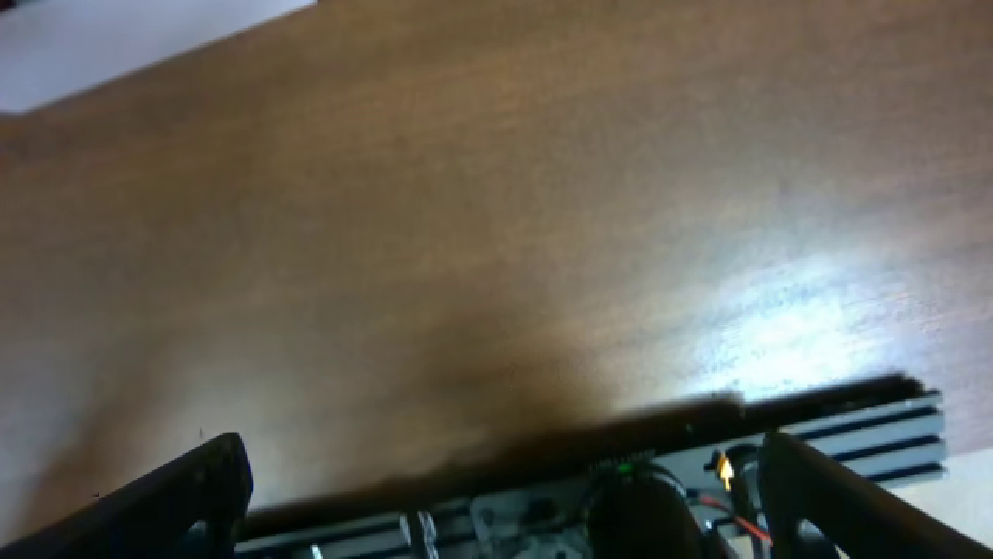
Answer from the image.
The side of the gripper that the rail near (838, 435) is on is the right.
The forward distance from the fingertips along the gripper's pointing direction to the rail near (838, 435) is 0.171 metres.
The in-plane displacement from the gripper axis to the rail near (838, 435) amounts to 0.214 metres to the right and 0.147 metres down.
